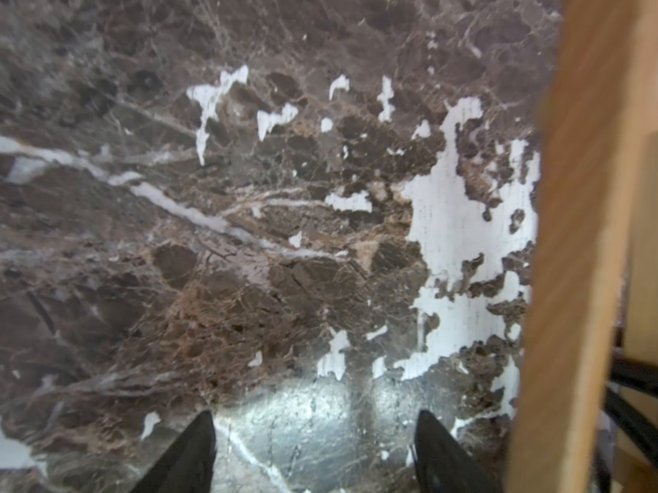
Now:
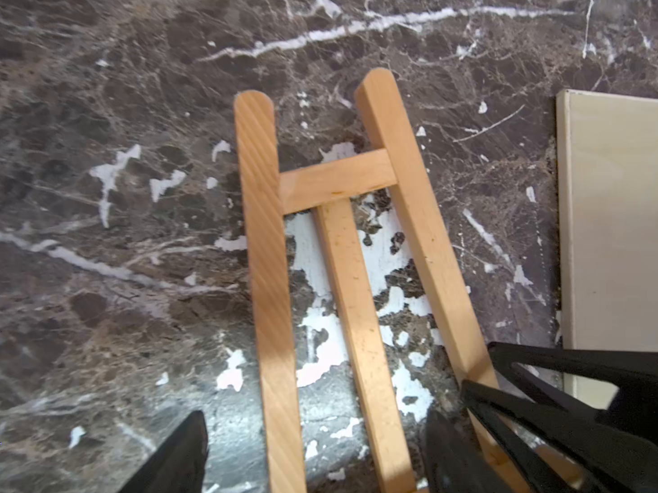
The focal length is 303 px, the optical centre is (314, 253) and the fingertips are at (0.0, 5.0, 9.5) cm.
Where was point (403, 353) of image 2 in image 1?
[513, 348]
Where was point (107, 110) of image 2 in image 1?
[212, 18]
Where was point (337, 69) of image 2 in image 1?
[469, 10]
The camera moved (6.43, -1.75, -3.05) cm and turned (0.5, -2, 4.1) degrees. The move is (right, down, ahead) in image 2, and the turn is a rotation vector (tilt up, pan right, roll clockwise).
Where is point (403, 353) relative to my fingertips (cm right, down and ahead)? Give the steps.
In image 1: (513, 348)
Lens distortion: small
Without the rotation = (513, 348) rotated by (-0.5, 2, -4.1) degrees = (536, 338)
Parallax in x = 536 - 403 = 133 px
Pixels from centre = 536 - 314 = 222 px
Depth = (focal length * move right - pixels from centre * move ahead) / parallax = (303 * 6.43 - 222 * (-3.05)) / 133 = (1948.29 - (-677.1)) / 133 = 2625.39 / 133 = 19.7 cm
Right of the camera: about 5.8 cm
Down from the camera: about 6.1 cm
Offset = (right, down, depth) - fingertips = (5.8, 6.1, 19.7) - (0.0, 5.0, 9.5) = (5.8, 1.1, 10.2) cm
If I closed now, would that point be between the fingertips? no
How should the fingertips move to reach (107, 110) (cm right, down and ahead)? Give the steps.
In image 1: (212, 18)
Lens distortion: small
Without the rotation = (212, 18) rotated by (-0.5, 2, -4.1) degrees = (208, 32)
Parallax in x = 208 - 107 = 101 px
Pixels from centre = 208 - 314 = -106 px
Depth = (focal length * move right - pixels from centre * move ahead) / parallax = (303 * 6.43 - (-106) * (-3.05)) / 101 = (1948.29 - 323.3) / 101 = 1624.99 / 101 = 16.1 cm
Right of the camera: about -11.0 cm
Down from the camera: about -7.1 cm
Offset = (right, down, depth) - fingertips = (-11.0, -7.1, 16.1) - (0.0, 5.0, 9.5) = (-11.0, -12.1, 6.6) cm
If I closed now, would that point be between the fingertips? no
